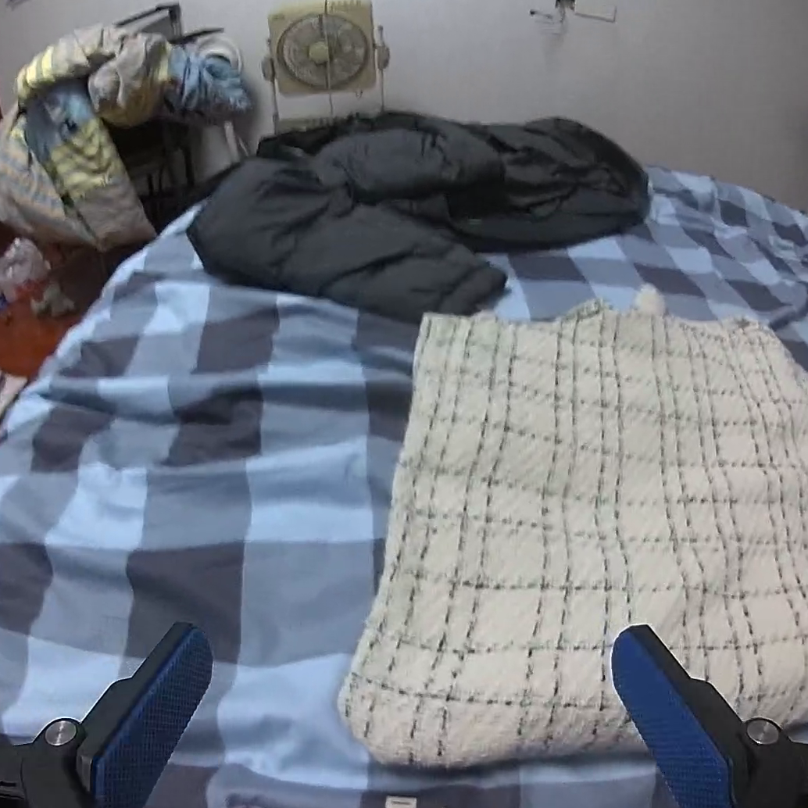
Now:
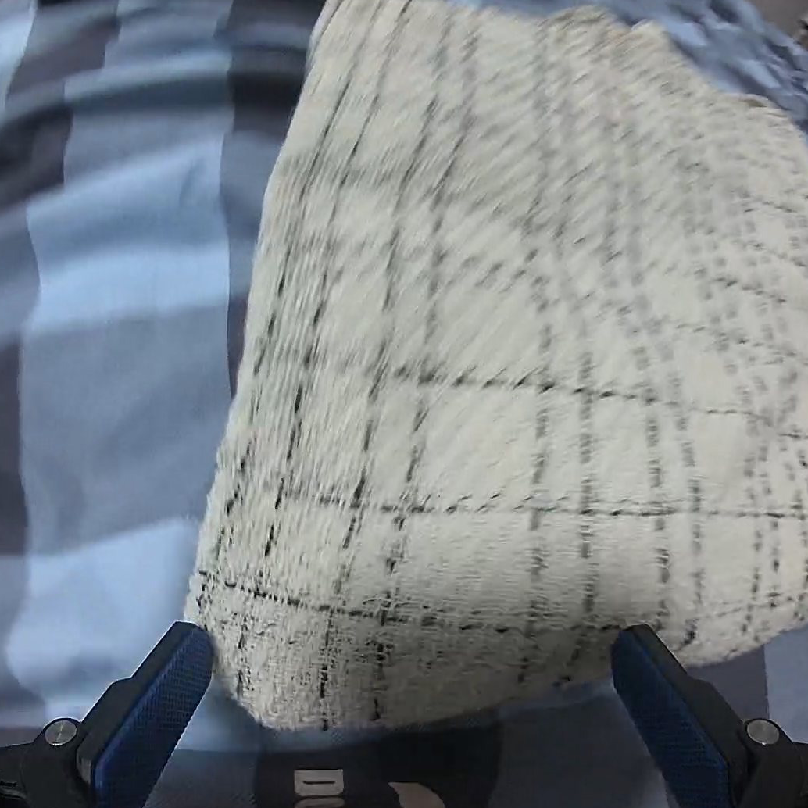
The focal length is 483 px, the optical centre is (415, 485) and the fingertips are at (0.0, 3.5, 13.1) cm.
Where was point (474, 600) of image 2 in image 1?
[495, 689]
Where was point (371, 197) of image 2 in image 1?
[452, 485]
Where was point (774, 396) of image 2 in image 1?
[714, 573]
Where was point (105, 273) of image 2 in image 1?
[296, 512]
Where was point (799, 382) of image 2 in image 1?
[747, 557]
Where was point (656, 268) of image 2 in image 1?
[631, 505]
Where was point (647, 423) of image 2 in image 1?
[605, 601]
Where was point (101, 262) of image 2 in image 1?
[294, 505]
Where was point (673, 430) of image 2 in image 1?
[623, 603]
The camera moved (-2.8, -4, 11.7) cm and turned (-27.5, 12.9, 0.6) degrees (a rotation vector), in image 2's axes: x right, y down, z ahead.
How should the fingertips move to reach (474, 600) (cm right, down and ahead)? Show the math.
In image 1: (495, 689)
Lens distortion: too large to triangulate
Depth by eye ≈ 11.9 cm
Right of the camera = (x - centre x) × depth / focal length = (474 - 415) × 11.9 / 483 = 1.5 cm
Down from the camera = (y - centre y) × depth / focal length = (600 - 485) × 11.9 / 483 = 2.8 cm
Offset = (right, down, depth) - fingertips = (1.5, 2.8, 11.9) - (0.0, 3.5, 13.1) = (1.5, -0.7, -1.2) cm
Between the fingers? yes
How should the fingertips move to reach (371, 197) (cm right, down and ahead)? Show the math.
In image 1: (452, 485)
Lens distortion: too large to triangulate
Depth by eye ≈ 13.7 cm
Right of the camera ≈ -1.4 cm
Down from the camera ≈ -9.4 cm
Offset = (right, down, depth) - fingertips = (-1.4, -9.4, 13.7) - (0.0, 3.5, 13.1) = (-1.4, -12.9, 0.6) cm
Between the fingers? no
